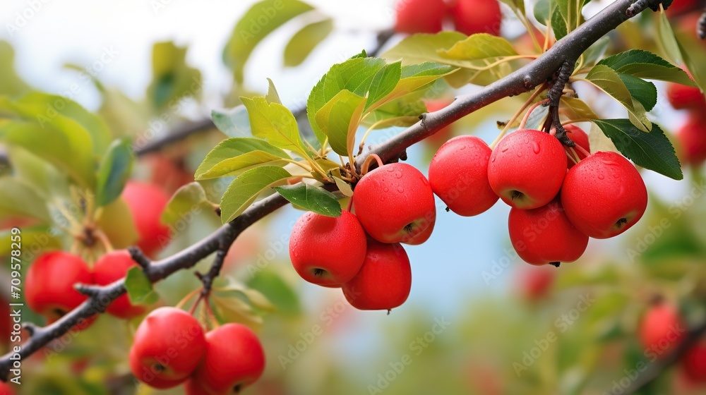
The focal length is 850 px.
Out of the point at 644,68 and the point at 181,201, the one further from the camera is the point at 181,201.
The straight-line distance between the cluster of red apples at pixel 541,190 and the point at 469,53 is 8.1 cm.
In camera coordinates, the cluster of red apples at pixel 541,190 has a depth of 30.5 cm.
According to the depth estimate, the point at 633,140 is 32.0 cm from the camera.
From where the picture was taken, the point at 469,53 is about 35.7 cm away.
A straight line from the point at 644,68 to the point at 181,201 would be 20.8 cm long.
